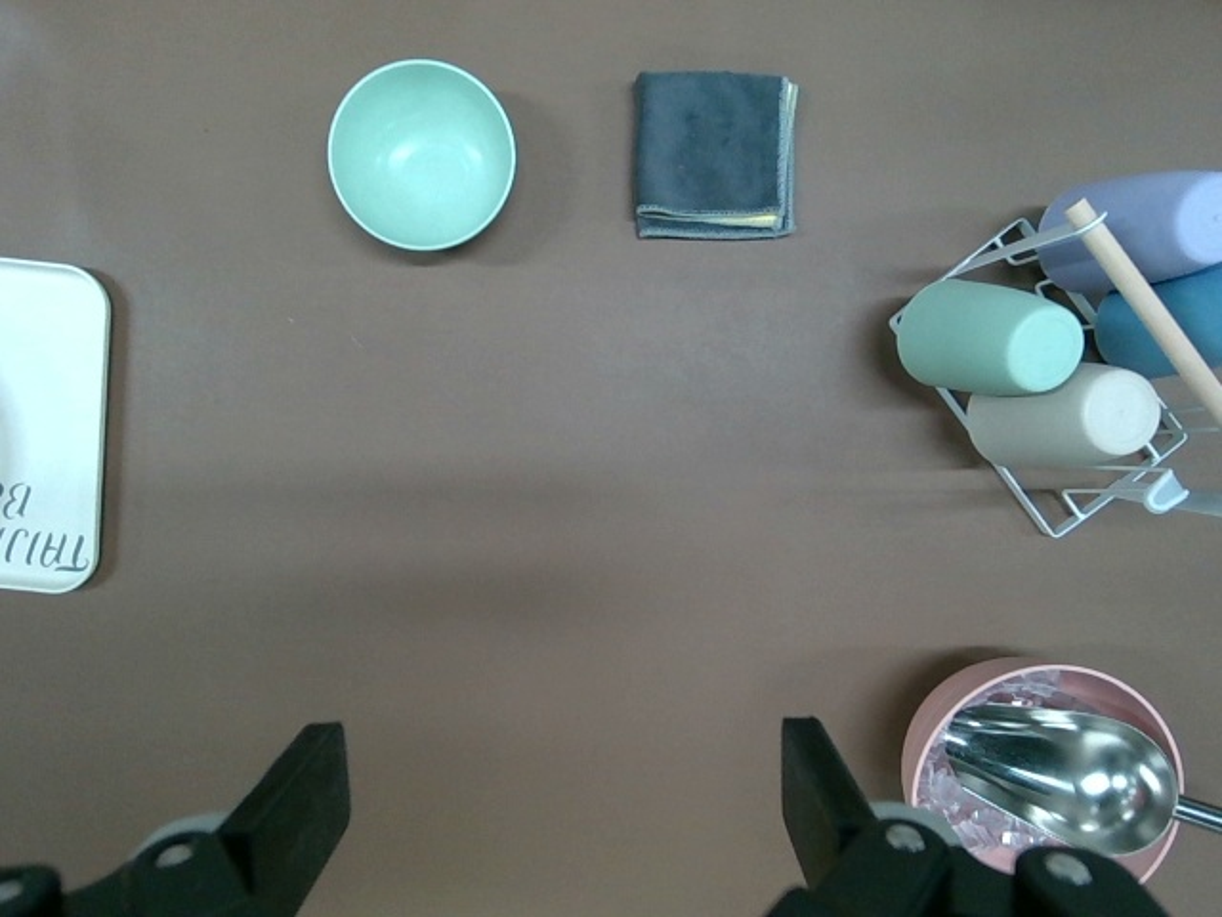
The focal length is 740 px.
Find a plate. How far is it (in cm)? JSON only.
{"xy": [52, 306], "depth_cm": 58.4}
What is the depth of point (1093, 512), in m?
0.60
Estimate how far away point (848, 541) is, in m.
0.61
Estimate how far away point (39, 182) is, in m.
0.58
